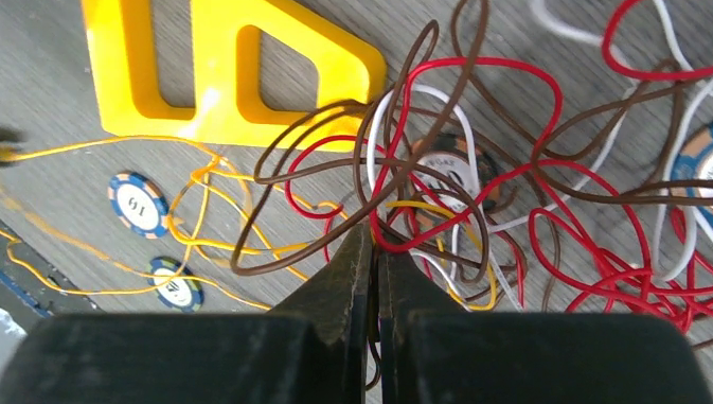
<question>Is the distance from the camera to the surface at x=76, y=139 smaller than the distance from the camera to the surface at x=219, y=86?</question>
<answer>No.</answer>
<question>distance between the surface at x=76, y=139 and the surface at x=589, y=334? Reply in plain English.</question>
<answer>The Euclidean distance from the surface at x=76, y=139 to the surface at x=589, y=334 measures 0.278 m.</answer>
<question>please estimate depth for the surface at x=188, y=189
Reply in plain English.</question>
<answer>The surface at x=188, y=189 sits 0.234 m from the camera.</answer>
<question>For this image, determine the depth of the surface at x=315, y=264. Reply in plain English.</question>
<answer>The camera depth at the surface at x=315, y=264 is 0.223 m.</answer>
